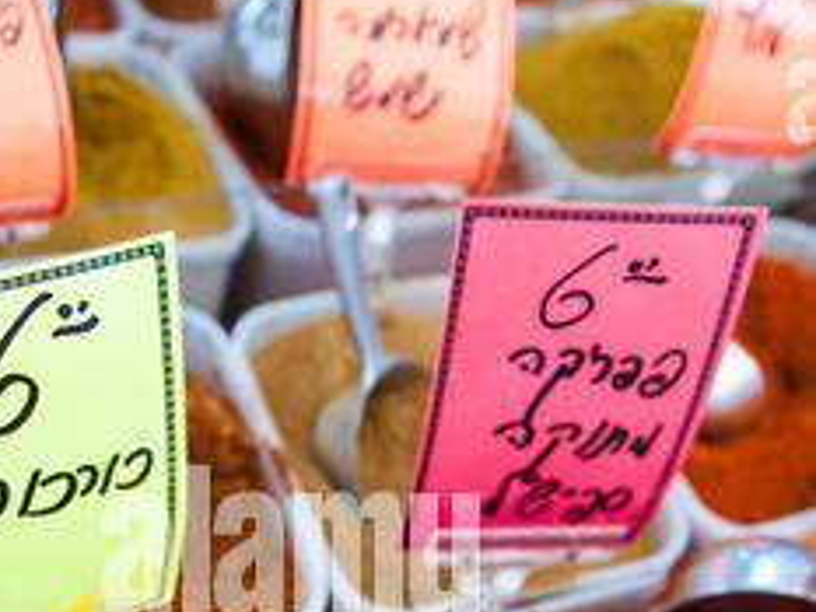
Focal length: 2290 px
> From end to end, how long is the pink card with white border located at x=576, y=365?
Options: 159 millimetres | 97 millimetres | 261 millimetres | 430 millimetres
159 millimetres
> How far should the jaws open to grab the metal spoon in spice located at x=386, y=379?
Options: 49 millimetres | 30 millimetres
49 millimetres
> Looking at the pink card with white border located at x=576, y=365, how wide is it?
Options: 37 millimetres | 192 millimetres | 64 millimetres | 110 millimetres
110 millimetres
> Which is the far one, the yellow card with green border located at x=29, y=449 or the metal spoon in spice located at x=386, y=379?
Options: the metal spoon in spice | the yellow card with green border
the metal spoon in spice
